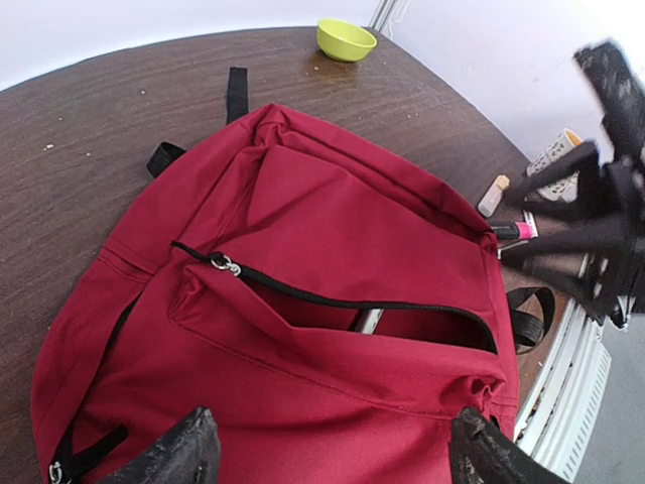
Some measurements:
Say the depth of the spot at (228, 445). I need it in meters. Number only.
0.160
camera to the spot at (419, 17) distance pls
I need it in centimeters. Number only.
68.7
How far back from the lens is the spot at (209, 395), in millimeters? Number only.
185
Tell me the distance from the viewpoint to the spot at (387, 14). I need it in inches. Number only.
28.6
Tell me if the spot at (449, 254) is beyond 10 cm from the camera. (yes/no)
Yes.
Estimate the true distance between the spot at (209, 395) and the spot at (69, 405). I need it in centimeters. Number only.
9.2
